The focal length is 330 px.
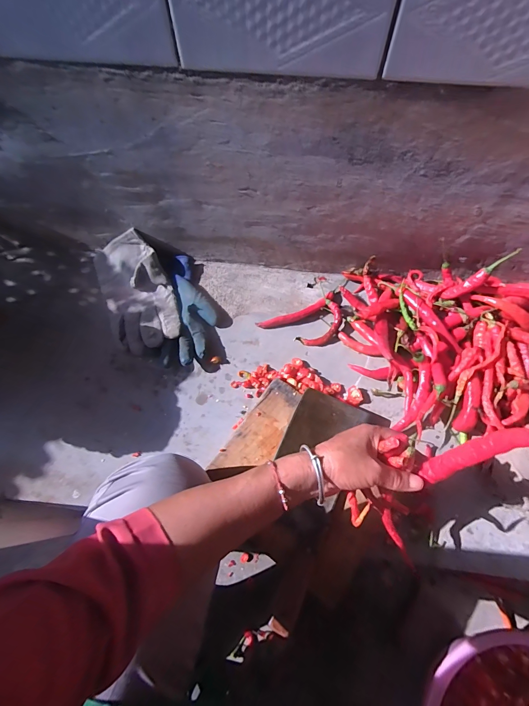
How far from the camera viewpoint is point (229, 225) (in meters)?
0.550

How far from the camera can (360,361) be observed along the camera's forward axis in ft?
1.818

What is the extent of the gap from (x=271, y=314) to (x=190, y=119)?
309mm

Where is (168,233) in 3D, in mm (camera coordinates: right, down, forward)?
(-174, -215, 587)

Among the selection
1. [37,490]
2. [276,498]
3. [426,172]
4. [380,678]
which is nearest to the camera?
[276,498]

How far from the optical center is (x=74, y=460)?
518 millimetres

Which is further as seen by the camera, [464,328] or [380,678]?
[380,678]

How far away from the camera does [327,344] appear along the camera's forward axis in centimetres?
56.7

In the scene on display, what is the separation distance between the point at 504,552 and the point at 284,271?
21.95 inches

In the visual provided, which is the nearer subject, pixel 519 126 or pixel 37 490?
pixel 519 126

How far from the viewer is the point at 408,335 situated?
1.775ft

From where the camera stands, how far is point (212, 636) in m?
0.629

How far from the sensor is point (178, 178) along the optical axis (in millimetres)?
480

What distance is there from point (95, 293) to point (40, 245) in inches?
6.54

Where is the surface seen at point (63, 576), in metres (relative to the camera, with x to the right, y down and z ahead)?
(-0.150, 0.166, 0.242)

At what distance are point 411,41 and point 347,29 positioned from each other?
0.062 meters

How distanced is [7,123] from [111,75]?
0.217 m

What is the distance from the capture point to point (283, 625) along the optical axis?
0.392 m

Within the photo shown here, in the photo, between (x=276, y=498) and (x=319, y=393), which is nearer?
(x=276, y=498)

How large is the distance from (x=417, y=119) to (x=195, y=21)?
0.250 m

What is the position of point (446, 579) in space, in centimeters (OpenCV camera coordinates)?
(36.5, 45.5, 65.1)

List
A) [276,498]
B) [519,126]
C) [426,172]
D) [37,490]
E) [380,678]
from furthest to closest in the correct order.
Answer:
1. [380,678]
2. [37,490]
3. [426,172]
4. [519,126]
5. [276,498]

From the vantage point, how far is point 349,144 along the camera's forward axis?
1.303 ft
